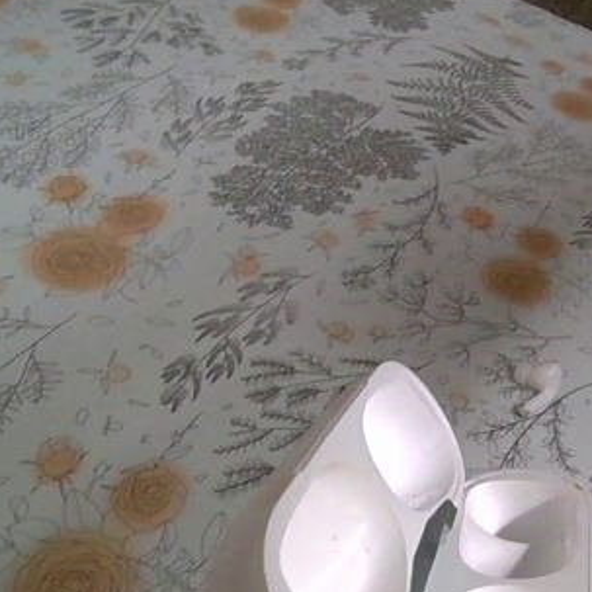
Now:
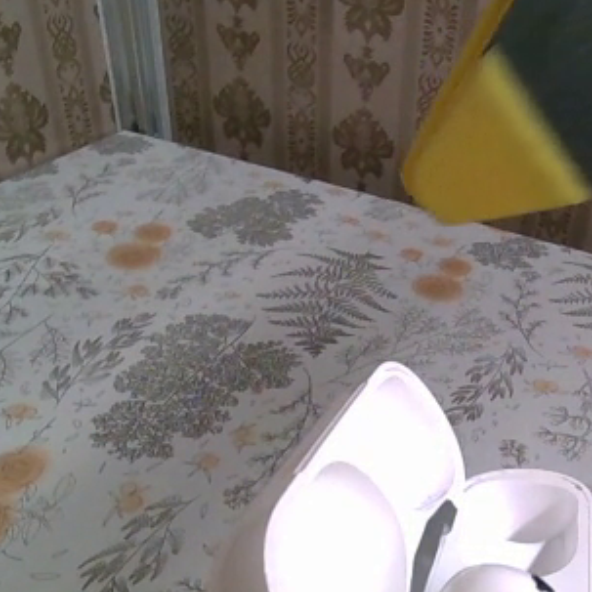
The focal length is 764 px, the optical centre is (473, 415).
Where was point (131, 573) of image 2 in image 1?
[245, 334]
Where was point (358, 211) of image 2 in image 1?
[499, 12]
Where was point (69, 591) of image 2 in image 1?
[183, 340]
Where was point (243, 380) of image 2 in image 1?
[367, 165]
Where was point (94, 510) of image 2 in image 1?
[211, 267]
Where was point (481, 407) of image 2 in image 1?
out of view
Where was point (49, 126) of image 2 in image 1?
out of view
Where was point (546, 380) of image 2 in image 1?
out of view
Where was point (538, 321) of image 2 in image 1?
out of view
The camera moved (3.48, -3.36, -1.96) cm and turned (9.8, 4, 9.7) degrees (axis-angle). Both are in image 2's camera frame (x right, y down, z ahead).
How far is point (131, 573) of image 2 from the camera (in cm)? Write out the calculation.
In image 1: (245, 334)
Lens distortion: small
Corrected for the turn = (245, 334) rotated by (-9.8, -4, -9.7) degrees = (186, 509)
Disparity in y = 509 − 573 = -64 px
Pixels from centre = 509 − 415 = 94 px
Depth = (focal length × move down − pixels from centre × move ahead) / disparity = (764 × (-3.36) − 94 × (-1.96)) / (-64) = (-2567.04 − (-184.24)) / (-64) = -2382.8 / (-64) = 37.2 cm
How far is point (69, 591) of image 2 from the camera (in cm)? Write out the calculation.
In image 1: (183, 340)
Lens distortion: small
Corrected for the turn = (183, 340) rotated by (-9.8, -4, -9.7) degrees = (122, 526)
Disparity in y = 526 − 591 = -65 px
Pixels from centre = 526 − 415 = 111 px
Depth = (focal length × move down − pixels from centre × move ahead) / disparity = (764 × (-3.36) − 111 × (-1.96)) / (-65) = (-2567.04 − (-217.56)) / (-65) = -2349.48 / (-65) = 36.1 cm
